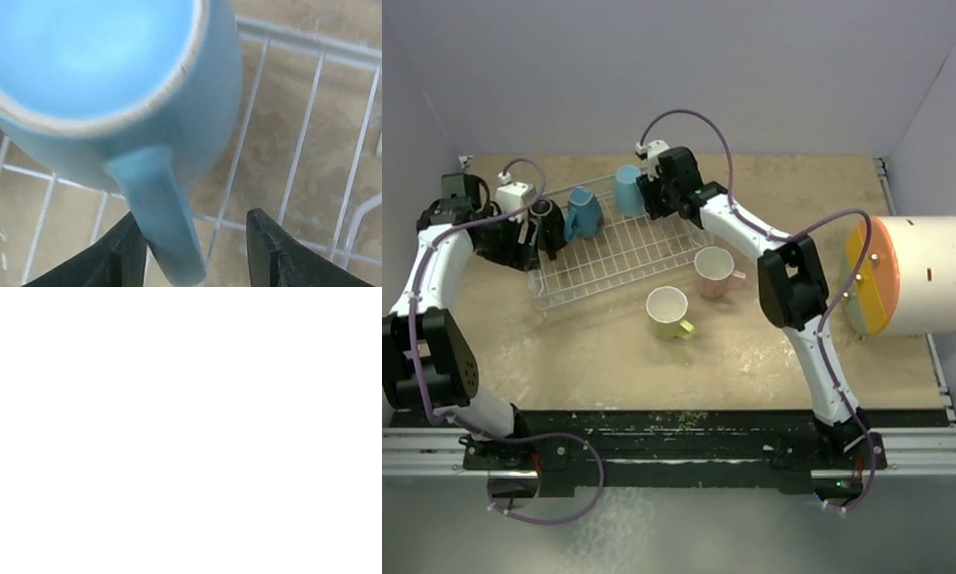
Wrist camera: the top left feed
Input: gripper has to go right for the upturned light blue mug at x=88, y=25? (yes/no)
Output: no
